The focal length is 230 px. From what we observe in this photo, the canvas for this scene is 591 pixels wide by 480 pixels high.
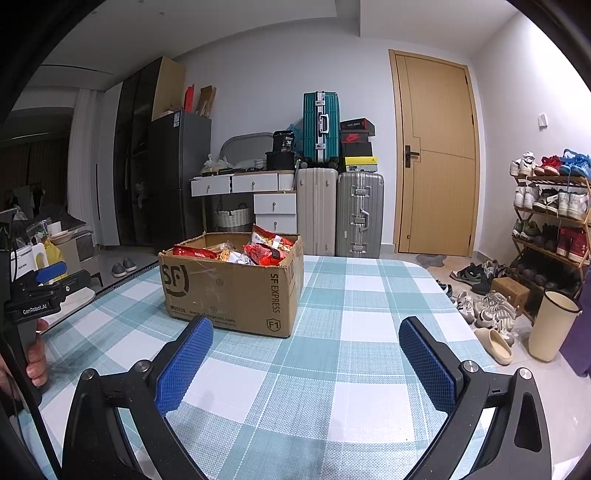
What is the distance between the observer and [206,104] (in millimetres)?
2120

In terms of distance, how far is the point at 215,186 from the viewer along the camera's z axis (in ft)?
6.488

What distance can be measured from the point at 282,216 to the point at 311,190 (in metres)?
0.350

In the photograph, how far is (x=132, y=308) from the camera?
34.2 centimetres

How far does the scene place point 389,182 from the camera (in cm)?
218.7

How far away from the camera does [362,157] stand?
181.9cm

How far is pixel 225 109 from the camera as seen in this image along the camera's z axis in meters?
2.191

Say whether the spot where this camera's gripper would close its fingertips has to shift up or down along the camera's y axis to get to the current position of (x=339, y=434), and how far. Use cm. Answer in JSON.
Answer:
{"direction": "down", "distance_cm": 13.1}

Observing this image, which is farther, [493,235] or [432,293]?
[493,235]

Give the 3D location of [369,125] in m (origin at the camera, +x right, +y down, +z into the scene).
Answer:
(0.607, -1.207, 1.839)

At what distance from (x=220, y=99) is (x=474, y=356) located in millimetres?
3074

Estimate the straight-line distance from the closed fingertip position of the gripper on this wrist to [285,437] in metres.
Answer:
0.135

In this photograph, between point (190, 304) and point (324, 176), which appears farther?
point (324, 176)

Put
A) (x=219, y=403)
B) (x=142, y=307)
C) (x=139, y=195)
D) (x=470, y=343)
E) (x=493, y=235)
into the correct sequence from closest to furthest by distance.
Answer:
(x=219, y=403) < (x=470, y=343) < (x=142, y=307) < (x=493, y=235) < (x=139, y=195)

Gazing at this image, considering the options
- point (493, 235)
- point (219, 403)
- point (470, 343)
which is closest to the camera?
point (219, 403)

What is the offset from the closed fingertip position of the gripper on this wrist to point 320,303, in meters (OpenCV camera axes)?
(0.026, 0.055, 0.272)

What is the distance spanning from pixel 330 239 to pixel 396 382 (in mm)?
1760

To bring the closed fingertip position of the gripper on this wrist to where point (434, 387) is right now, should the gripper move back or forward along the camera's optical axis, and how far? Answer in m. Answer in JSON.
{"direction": "back", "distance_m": 0.062}

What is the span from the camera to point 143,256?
215.8cm

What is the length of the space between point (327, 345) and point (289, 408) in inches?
4.58

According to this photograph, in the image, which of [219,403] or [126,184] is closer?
[219,403]

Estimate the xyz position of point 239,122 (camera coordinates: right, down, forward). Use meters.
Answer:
(-0.761, -1.499, 2.210)

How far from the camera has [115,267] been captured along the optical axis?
5.660 feet

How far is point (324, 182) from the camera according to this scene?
71.34 inches

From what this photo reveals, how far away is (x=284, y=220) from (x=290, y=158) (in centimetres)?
56.0

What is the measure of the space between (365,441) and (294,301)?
229 millimetres

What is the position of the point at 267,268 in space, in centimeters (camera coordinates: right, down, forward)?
(-4.8, 2.0, 28.5)
